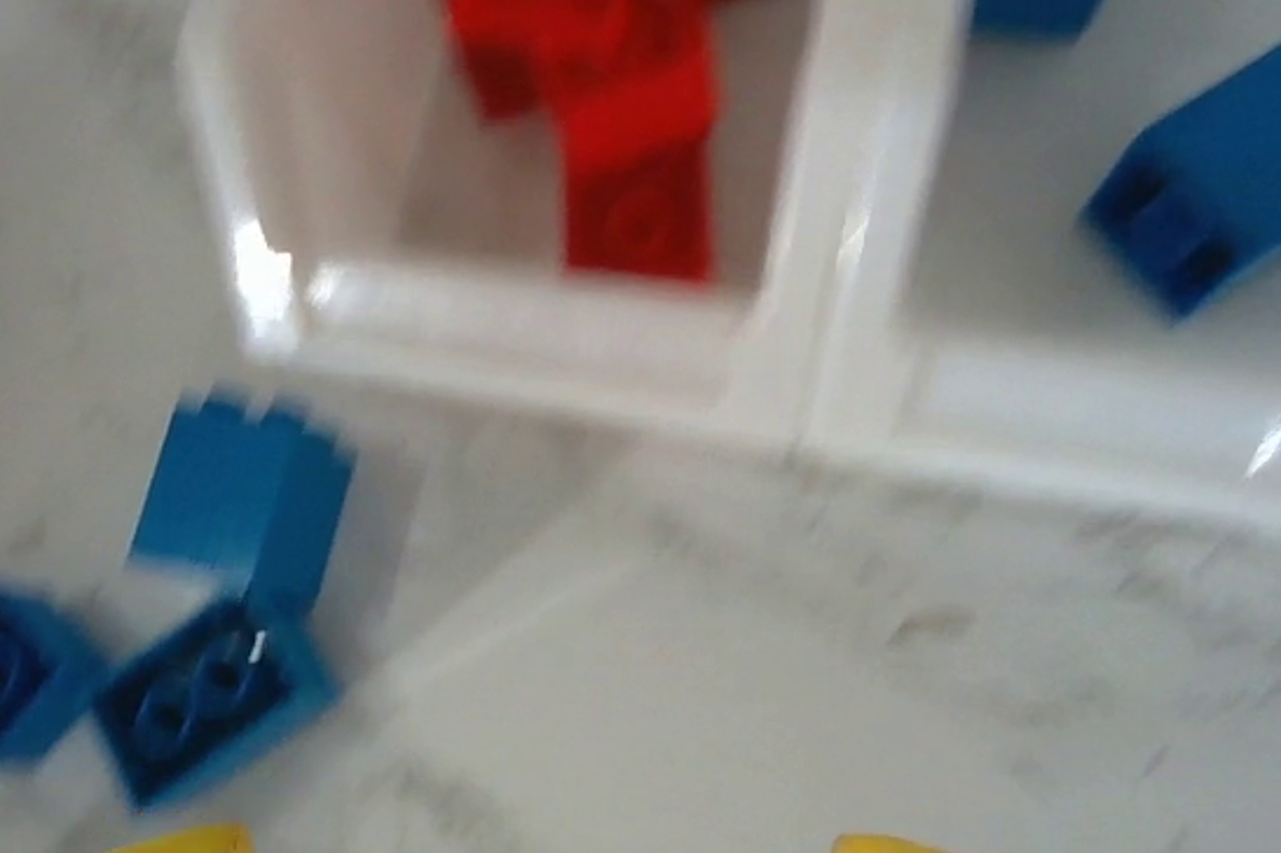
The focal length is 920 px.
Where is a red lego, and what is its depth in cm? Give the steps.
Pixel: (638, 221)
Opposite edges: (568, 215), (709, 210)
Size in pixels = sqrt((709 - 568)^2 + (215 - 210)^2) = 141 px
Physical size: about 3.0 cm
Distance = focal length * physical size / size in pixels = 920 * 3.0 / 141 = 19.6 cm
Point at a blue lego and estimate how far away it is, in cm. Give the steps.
Pixel: (1188, 209)
Opposite edges: (1171, 113), (1268, 256)
Size in pixels = sqrt((1268 - 1171)^2 + (256 - 113)^2) = 173 px
Physical size: about 3.2 cm
Distance = focal length * physical size / size in pixels = 920 * 3.2 / 173 = 17.0 cm
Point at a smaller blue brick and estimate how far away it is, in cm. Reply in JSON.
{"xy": [12, 673], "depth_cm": 21.2}
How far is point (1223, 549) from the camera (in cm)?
18.4
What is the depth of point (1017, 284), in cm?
20.0
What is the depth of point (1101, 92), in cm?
20.5
